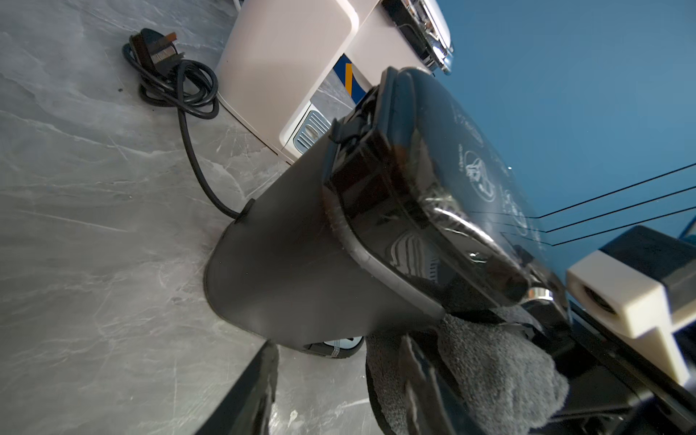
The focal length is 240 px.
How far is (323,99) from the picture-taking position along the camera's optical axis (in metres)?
0.487

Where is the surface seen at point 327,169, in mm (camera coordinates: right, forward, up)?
(-7, 122, 21)

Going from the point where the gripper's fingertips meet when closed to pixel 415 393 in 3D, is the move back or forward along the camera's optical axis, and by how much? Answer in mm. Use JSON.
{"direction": "back", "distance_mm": 22}

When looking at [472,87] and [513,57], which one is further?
[472,87]

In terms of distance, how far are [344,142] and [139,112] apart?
26.2 cm

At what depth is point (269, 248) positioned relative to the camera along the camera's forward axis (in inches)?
6.50

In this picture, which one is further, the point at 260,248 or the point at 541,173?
the point at 541,173

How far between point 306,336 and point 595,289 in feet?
0.667

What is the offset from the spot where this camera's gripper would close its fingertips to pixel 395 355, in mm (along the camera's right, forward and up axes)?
(36, 64, -37)

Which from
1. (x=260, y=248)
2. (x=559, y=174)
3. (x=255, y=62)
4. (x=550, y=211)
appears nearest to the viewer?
(x=260, y=248)

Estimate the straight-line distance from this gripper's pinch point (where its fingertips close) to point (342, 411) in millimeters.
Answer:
244

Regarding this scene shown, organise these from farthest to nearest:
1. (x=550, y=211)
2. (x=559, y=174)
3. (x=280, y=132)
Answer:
1. (x=550, y=211)
2. (x=559, y=174)
3. (x=280, y=132)

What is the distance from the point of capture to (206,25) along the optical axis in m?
0.360

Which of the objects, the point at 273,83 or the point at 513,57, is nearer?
the point at 273,83

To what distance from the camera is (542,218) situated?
1.819ft

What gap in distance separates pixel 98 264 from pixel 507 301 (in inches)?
11.09

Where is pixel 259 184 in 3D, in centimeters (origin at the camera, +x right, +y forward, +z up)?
(-10.6, 31.7, 3.6)

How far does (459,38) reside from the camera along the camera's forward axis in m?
0.497

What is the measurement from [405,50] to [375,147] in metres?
0.202

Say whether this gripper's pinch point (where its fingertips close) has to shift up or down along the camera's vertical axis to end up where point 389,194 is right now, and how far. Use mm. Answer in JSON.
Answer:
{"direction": "up", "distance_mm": 58}

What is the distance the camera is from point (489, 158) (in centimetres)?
12.5

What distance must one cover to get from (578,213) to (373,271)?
2.075ft

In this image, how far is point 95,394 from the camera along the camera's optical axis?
16.8 centimetres

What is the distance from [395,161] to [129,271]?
235 mm

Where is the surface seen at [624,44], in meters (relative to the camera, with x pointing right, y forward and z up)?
(0.464, 0.398, 0.260)

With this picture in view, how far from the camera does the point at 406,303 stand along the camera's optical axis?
0.443ft

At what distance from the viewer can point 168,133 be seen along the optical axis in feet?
0.877
